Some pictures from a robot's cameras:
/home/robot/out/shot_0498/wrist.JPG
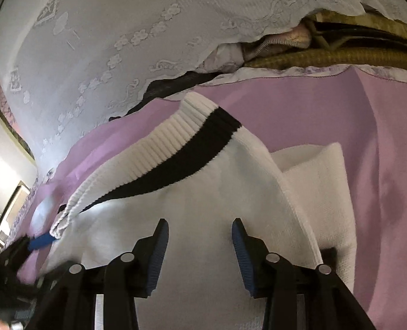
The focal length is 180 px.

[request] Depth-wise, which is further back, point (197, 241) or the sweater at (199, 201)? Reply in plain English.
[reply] I think the sweater at (199, 201).
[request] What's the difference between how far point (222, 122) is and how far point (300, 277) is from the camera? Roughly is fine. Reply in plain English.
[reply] Estimated 9 cm.
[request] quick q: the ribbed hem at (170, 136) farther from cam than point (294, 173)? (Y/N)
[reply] Y.
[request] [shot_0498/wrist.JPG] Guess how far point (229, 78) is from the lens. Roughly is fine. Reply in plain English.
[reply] The depth is 31 cm.
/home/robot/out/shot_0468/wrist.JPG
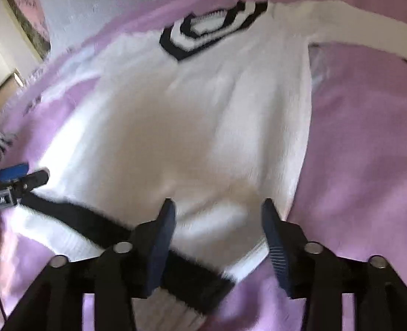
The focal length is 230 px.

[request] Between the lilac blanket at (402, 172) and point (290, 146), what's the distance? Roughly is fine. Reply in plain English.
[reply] I get 8 cm.
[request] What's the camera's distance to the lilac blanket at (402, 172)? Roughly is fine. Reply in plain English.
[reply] I'd say 11 cm.
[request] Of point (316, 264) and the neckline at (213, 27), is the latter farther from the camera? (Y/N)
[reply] Y.
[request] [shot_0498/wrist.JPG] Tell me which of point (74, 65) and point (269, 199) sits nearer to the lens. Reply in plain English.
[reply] Looks like point (269, 199).
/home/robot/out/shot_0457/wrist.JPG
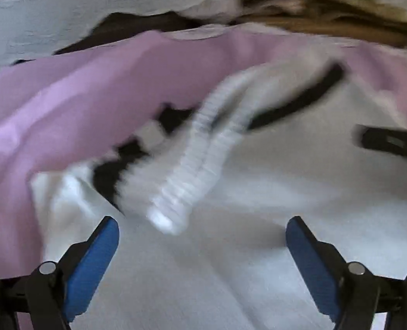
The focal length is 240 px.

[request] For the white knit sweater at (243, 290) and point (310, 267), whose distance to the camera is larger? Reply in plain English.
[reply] The white knit sweater at (243, 290), by depth.
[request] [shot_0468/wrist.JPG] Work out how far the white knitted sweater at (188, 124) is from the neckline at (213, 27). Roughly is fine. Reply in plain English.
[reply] Just about 22 cm.
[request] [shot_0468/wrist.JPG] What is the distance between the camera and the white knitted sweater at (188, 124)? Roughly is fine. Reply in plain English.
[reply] About 20 cm.
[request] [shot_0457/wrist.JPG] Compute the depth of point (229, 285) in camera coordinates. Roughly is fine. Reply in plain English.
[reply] Its depth is about 12 cm.
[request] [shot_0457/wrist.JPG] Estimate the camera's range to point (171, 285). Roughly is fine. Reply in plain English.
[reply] Somewhere near 12 cm.
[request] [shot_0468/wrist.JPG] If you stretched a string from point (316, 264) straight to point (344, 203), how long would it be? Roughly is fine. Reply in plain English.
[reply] I'd say 7 cm.
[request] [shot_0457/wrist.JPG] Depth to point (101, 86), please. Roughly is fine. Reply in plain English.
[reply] Roughly 26 cm from the viewpoint.
